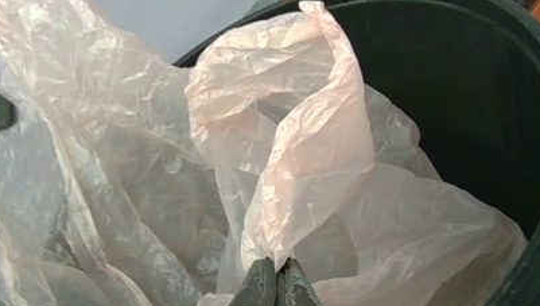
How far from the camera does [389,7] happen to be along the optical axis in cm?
29.5

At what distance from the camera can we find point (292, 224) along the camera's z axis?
0.454 ft

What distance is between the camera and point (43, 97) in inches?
10.96

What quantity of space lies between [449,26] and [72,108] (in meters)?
0.18

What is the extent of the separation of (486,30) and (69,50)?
0.631 ft

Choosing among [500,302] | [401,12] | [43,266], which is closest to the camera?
[500,302]

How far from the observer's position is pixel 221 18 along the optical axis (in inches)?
39.31

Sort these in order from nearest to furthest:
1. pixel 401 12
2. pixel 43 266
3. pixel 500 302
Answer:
pixel 500 302, pixel 43 266, pixel 401 12

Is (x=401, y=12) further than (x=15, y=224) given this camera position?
Yes

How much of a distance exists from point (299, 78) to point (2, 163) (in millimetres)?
180

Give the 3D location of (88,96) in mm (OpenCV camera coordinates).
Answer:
(-86, -26, 281)

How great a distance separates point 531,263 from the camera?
166 millimetres

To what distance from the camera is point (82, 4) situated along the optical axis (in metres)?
0.29

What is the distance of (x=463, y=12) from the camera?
0.855ft

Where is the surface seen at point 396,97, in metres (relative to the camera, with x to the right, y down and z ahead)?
(0.070, -0.030, 0.324)

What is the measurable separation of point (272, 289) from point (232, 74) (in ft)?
0.24

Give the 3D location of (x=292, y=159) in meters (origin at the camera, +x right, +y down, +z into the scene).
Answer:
(0.006, 0.002, 0.141)

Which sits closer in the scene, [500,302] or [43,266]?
[500,302]

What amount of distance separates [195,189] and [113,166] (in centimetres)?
4.0

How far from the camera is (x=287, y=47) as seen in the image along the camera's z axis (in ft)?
0.54

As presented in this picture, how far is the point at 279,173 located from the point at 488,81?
0.535 feet

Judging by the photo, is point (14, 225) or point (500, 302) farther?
point (14, 225)

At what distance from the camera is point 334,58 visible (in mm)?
155
